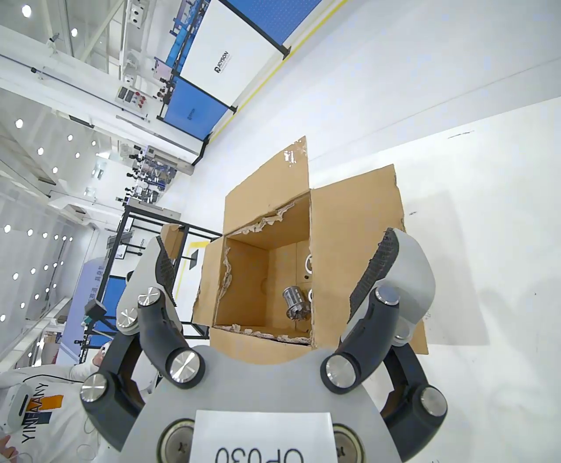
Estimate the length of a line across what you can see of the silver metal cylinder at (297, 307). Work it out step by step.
Real size ≈ 7.2 cm
Opposite edges: (293, 286), (300, 319)
Size in the image = √((300 - 293)² + (319 - 286)²) = 34 px
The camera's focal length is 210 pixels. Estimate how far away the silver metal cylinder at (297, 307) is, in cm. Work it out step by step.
Distance from the camera = focal length × real size / size in the image = 210 × 7.2 / 34 = 44.5 cm
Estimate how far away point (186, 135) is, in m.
4.59
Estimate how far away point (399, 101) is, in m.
1.19
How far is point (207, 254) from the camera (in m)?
0.62
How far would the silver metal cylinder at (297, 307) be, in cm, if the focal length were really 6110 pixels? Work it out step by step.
Distance from the camera = focal length × real size / size in the image = 6110 × 7.2 / 34 = 1293.9 cm
